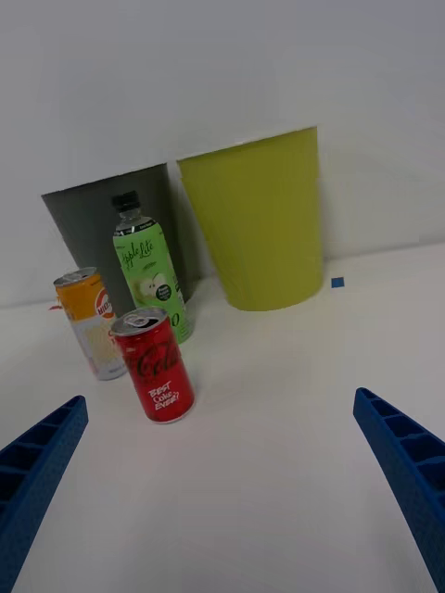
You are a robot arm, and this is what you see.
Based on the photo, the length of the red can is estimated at 11 centimeters.
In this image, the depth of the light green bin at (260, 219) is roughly 46 centimeters.
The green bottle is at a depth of 45 centimeters.
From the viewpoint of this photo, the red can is 32 centimeters away.
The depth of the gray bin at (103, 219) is 50 centimeters.
